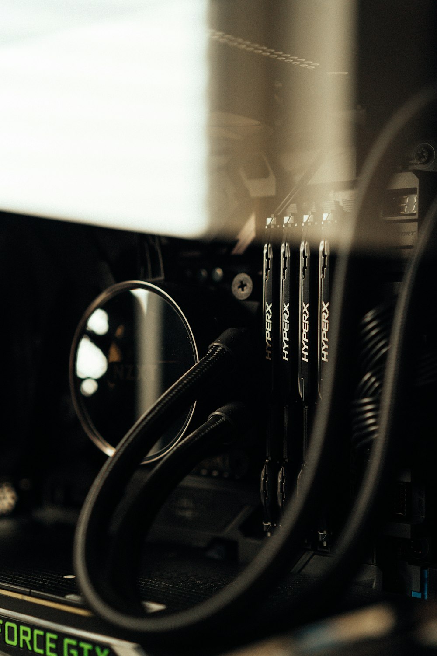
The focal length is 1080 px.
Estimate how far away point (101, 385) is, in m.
0.524
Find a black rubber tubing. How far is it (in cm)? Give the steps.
Location: (160, 493)
Endpoints: (107, 591), (234, 402)
Apparent size = sqrt((234 - 107)**2 + (591 - 402)**2) = 228 px
Real size ~ 9.0 cm
Depth = focal length * real size / apparent size = 1080 * 9.0 / 228 = 42.6 cm
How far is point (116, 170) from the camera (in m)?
0.533
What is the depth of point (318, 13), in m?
0.449
